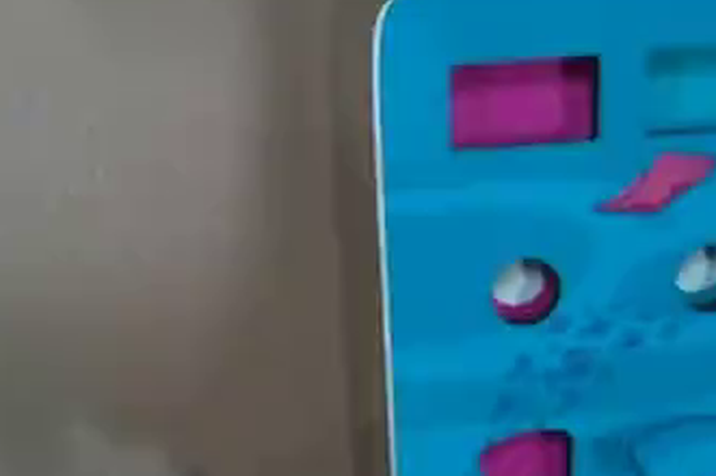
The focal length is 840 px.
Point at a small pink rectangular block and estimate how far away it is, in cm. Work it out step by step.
Location: (507, 102)
Opposite edges: (450, 107), (594, 98)
Apparent span = sqrt((594 - 450)^2 + (107 - 98)^2) = 144 px
Actual span ≈ 2.5 cm
Depth = focal length * actual span / apparent span = 840 * 2.5 / 144 = 14.6 cm
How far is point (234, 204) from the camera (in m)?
0.150
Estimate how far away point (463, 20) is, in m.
0.137
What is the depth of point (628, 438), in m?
0.154
